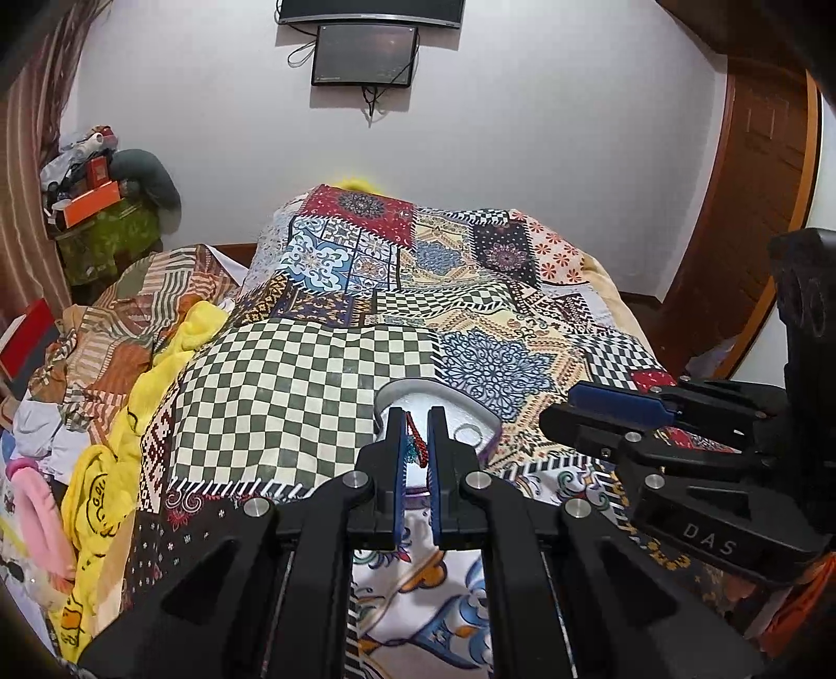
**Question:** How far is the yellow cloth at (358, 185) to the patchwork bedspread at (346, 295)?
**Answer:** Close to 1.021m.

